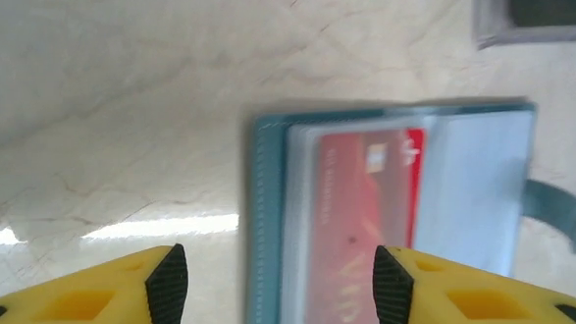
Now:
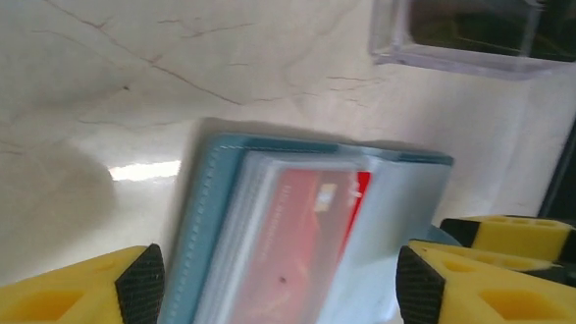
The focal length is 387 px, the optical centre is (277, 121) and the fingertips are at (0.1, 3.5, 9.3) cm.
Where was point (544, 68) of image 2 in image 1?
out of view
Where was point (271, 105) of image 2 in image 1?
[392, 82]
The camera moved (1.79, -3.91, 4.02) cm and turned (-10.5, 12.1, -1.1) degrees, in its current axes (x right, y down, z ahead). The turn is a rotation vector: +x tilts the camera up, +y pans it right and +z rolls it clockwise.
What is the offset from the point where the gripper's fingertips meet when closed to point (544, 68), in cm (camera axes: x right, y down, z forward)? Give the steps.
In image 1: out of view, so can't triangulate
Estimated depth: about 12.5 cm
Right of the camera: about 8.8 cm
Down from the camera: about -1.7 cm
Offset = (right, down, depth) - fingertips = (8.8, -1.7, 12.5) - (0.1, 3.5, 9.3) = (8.7, -5.2, 3.2) cm
Between the fingers? no
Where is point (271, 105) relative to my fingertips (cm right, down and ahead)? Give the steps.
In image 1: (392, 82)
Lens distortion: small
Corrected for the turn = (392, 82) rotated by (10.5, -12.1, 1.1) degrees = (311, 12)
Shift in y = 12 - 105 = -93 px
Pixels from centre = 12 - 121 = -109 px
Depth = (focal length * move down - pixels from centre * move ahead) / shift = (387 * (-3.91) - (-109) * 4.02) / (-93) = (-1513.17 - (-438.18)) / (-93) = -1074.99 / (-93) = 11.6 cm
Right of the camera = (x - centre x) * depth / focal length = (271 - 277) * 11.6 / 387 = -0.2 cm
Down from the camera = (y - centre y) * depth / focal length = (105 - 121) * 11.6 / 387 = -0.5 cm
Offset = (right, down, depth) - fingertips = (-0.2, -0.5, 11.6) - (0.1, 3.5, 9.3) = (-0.3, -4.0, 2.3) cm
Between the fingers? no
